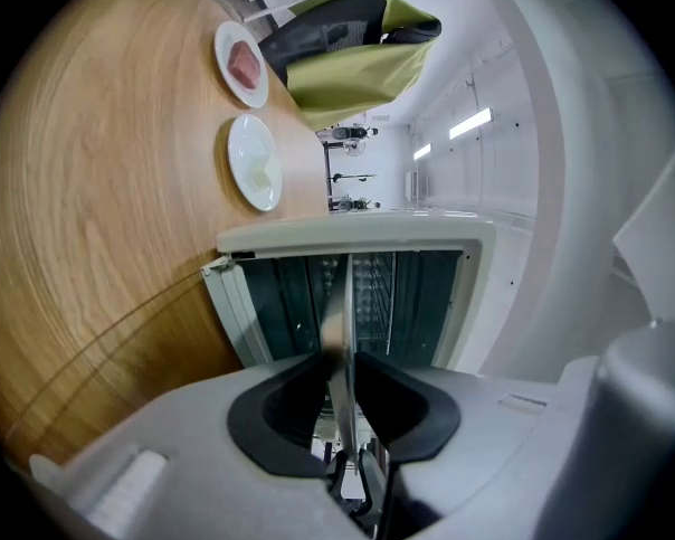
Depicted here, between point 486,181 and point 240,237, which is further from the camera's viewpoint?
point 486,181

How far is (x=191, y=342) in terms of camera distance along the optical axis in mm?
124

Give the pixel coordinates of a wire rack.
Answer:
[377, 284]

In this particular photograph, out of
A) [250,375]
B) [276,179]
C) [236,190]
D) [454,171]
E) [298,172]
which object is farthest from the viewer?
[454,171]

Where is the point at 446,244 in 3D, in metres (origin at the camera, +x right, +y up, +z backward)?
(0.089, 0.021, -0.124)

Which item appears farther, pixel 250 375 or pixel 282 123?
pixel 282 123

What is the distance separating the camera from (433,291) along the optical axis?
15.5 cm

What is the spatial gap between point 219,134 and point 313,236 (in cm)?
19.0

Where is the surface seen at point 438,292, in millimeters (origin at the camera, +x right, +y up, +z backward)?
(100, -22, -153)

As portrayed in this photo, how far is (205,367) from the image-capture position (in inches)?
5.24

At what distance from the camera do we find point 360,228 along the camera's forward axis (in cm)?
12.2

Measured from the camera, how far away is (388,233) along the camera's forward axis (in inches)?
4.78

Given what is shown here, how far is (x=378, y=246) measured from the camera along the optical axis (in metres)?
0.13

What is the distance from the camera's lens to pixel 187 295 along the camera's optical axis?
12.7 cm

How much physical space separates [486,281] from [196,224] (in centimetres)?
28.1

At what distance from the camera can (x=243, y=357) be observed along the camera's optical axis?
6.94 inches

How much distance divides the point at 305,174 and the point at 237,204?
1.263 ft

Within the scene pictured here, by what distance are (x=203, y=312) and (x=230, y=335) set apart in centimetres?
3.8
